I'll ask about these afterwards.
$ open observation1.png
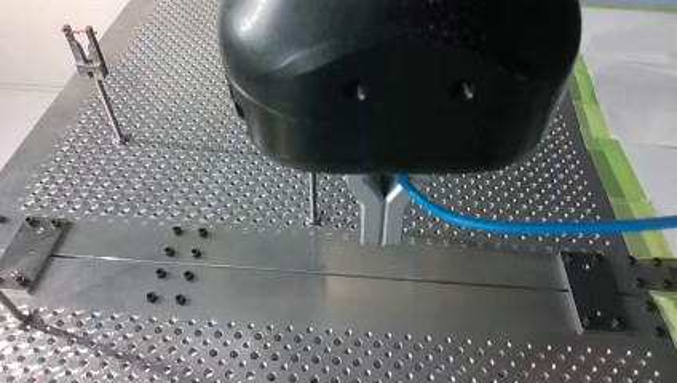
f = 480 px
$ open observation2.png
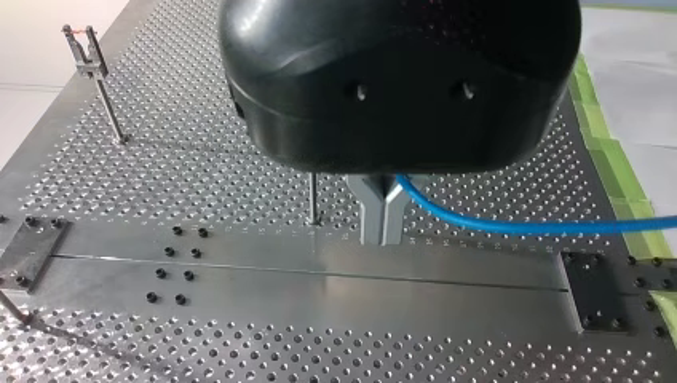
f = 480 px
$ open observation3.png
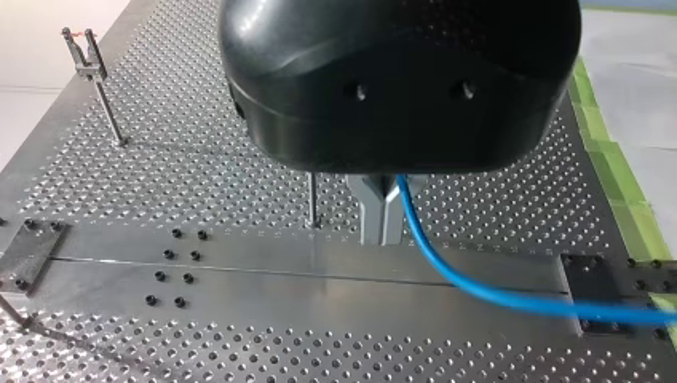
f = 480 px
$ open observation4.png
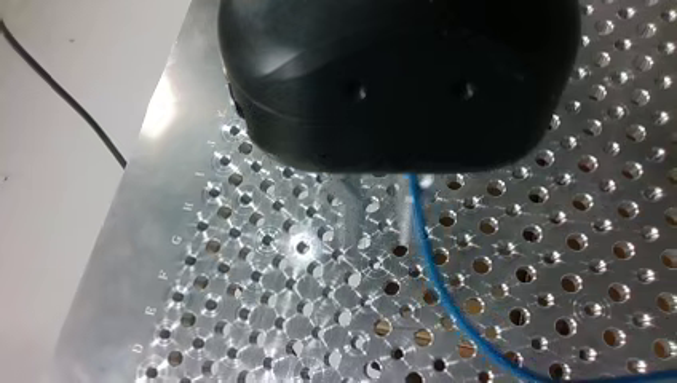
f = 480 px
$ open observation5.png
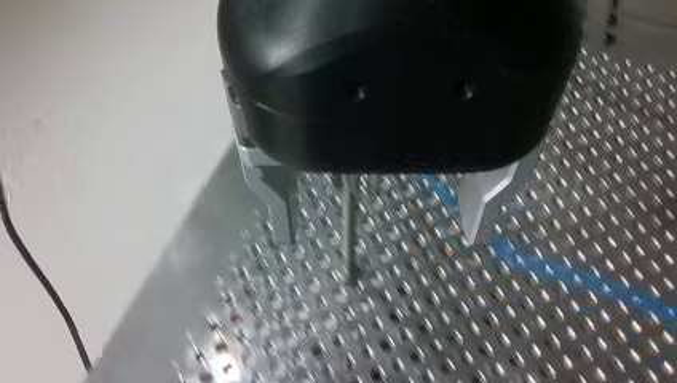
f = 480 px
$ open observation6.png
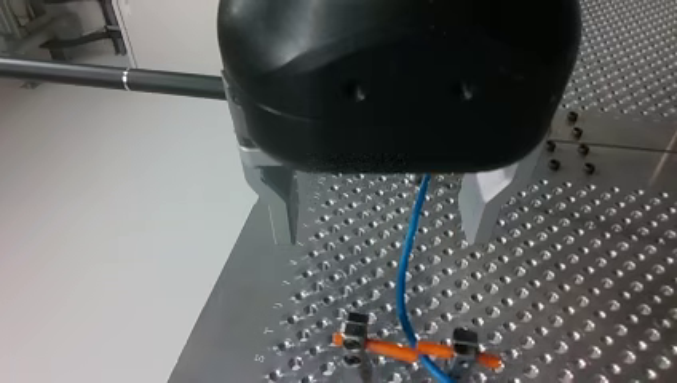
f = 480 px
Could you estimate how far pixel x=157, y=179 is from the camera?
approximately 154.2 cm
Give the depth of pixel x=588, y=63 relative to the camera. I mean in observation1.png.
approximately 85.1 cm
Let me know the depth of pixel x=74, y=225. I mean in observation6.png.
approximately 139.8 cm
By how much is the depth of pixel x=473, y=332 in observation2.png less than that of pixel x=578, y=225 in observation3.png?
10.2 cm
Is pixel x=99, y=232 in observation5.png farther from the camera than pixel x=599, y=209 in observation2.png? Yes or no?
no
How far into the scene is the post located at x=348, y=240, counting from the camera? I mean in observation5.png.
approximately 32.0 cm
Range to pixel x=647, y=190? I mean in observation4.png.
approximately 23.0 cm
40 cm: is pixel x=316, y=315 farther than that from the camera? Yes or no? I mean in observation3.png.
yes
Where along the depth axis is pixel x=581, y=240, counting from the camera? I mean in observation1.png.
approximately 58.1 cm
